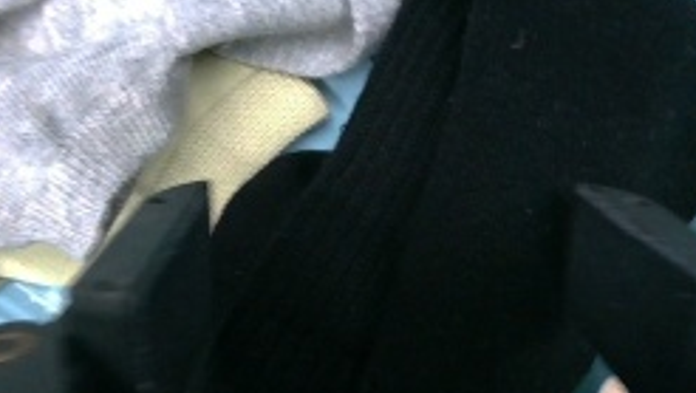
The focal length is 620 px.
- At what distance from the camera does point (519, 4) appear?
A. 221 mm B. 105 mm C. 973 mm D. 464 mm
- B
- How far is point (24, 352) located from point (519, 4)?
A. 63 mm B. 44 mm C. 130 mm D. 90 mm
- D
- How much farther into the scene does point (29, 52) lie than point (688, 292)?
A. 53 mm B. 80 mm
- A
